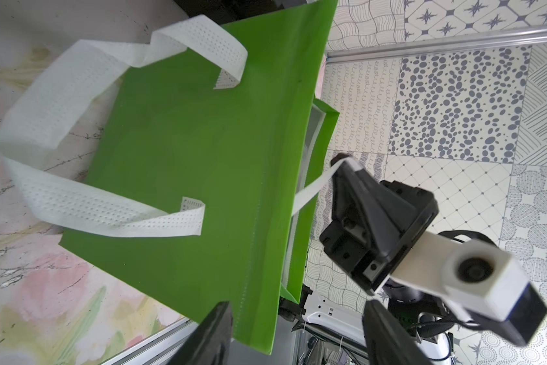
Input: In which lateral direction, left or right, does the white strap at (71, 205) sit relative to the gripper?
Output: Left, as far as I can tell.
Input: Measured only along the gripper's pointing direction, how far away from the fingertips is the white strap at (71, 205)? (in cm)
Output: Roughly 4.5 cm ahead of the tips.
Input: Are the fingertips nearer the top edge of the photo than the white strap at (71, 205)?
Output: No.
